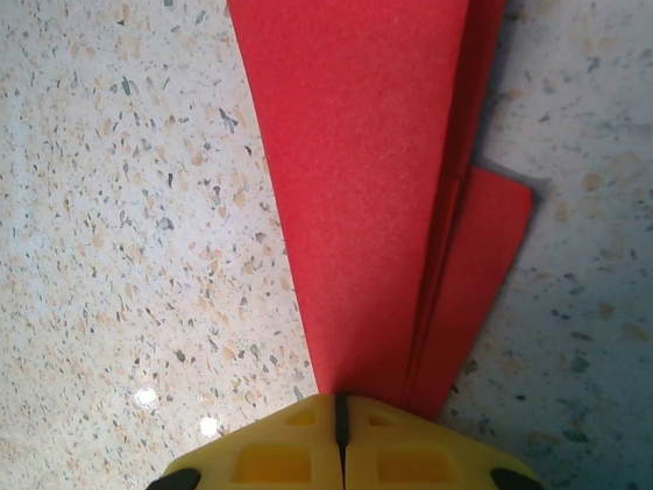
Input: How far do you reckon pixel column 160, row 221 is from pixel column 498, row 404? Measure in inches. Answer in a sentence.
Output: I'd say 3.7in.
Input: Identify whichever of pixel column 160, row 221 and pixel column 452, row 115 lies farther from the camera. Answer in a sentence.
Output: Pixel column 160, row 221, it's more distant.
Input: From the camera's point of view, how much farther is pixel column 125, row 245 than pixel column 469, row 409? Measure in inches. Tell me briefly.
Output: By about 2.2in.
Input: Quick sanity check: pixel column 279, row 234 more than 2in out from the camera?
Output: yes
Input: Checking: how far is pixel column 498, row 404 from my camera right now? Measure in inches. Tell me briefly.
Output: Around 3.0in.
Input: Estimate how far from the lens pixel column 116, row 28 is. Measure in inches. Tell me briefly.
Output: Maybe 4.8in.
